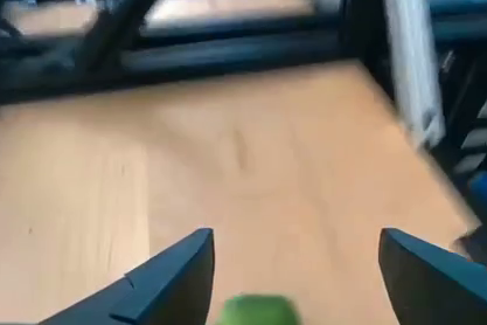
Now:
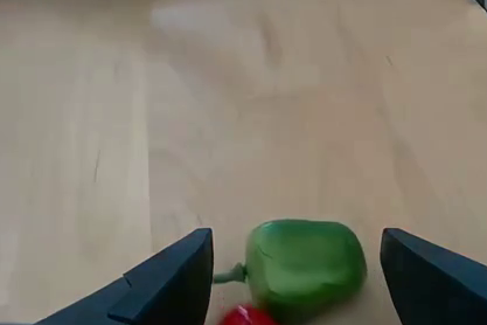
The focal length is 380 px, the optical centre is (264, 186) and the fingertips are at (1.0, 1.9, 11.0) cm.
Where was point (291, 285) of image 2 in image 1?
out of view
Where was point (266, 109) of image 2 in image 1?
[237, 205]
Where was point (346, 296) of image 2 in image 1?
out of view
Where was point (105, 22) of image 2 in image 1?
[116, 128]
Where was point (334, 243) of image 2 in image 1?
[279, 309]
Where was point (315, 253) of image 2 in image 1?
[265, 316]
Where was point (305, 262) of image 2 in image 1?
[258, 323]
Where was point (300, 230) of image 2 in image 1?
[256, 302]
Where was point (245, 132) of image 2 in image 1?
[221, 224]
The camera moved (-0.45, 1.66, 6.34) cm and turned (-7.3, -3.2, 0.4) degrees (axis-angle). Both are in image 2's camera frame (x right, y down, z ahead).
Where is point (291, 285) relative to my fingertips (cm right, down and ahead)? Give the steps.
In image 1: out of view, so can't triangulate
Depth ≈ 9.9 cm
Right of the camera = (x − centre x) × depth ÷ focal length = (291 − 264) × 9.9 ÷ 380 = 0.7 cm
Down from the camera = (y − centre y) × depth ÷ focal length = (285 − 186) × 9.9 ÷ 380 = 2.6 cm
Offset = (right, down, depth) − fingertips = (0.7, 2.6, 9.9) − (1.0, 1.9, 11.0) = (-0.3, 0.7, -1.1) cm
Between the fingers? yes
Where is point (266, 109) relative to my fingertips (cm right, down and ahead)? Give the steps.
In image 1: (237, 205)
Lens distortion: small
With the camera's turn undone = (237, 205) rotated by (7.3, 3.2, -0.4) degrees = (258, 157)
Shift in y = 157 − 109 = 48 px
Pixels from centre = 157 − 186 = -29 px
Depth = (focal length × move down − pixels from centre × move ahead) ÷ shift = (380 × 1.66 − (-29) × 6.34) ÷ 48 = (630.8 − (-183.86)) ÷ 48 = 814.66 ÷ 48 = 17.0 cm
Right of the camera = (x − centre x) × depth ÷ focal length = (266 − 264) × 17.0 ÷ 380 = 0.1 cm
Down from the camera = (y − centre y) × depth ÷ focal length = (109 − 186) × 17.0 ÷ 380 = -3.4 cm
Offset = (right, down, depth) − fingertips = (0.1, -3.4, 17.0) − (1.0, 1.9, 11.0) = (-0.9, -5.3, 6.0) cm
Between the fingers? no
